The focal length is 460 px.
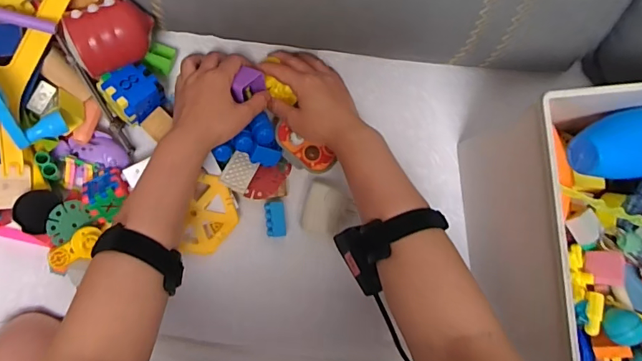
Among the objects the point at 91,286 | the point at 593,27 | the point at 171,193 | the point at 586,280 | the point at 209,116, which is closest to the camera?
the point at 91,286

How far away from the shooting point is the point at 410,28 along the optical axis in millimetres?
473

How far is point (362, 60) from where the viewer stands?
1.843 feet

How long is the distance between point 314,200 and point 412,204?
128mm

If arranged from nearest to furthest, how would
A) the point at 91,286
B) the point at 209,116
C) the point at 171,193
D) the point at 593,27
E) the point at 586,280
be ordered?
the point at 91,286, the point at 171,193, the point at 209,116, the point at 586,280, the point at 593,27

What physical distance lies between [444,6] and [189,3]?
24.9cm

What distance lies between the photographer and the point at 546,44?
537 mm

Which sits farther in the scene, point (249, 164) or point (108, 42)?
point (249, 164)

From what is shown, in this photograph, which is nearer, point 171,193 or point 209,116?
point 171,193

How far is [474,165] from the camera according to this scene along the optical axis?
0.57m

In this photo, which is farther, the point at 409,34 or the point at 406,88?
the point at 406,88

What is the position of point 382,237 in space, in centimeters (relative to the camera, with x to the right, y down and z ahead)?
(5.3, 5.1, 41.5)

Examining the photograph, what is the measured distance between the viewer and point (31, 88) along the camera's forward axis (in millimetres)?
430

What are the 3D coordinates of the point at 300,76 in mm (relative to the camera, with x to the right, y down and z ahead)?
(-22, -109, 478)

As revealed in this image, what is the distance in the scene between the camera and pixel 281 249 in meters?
0.53

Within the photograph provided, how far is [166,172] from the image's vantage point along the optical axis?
391mm

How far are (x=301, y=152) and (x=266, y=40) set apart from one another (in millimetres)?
126

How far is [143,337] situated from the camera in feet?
1.11

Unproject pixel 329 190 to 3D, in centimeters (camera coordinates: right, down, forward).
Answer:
(0.8, 1.1, 51.9)

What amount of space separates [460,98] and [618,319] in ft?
0.92

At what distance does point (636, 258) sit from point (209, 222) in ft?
1.43

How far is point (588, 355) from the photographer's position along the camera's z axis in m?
0.49

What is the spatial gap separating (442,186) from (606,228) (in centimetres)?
16.6
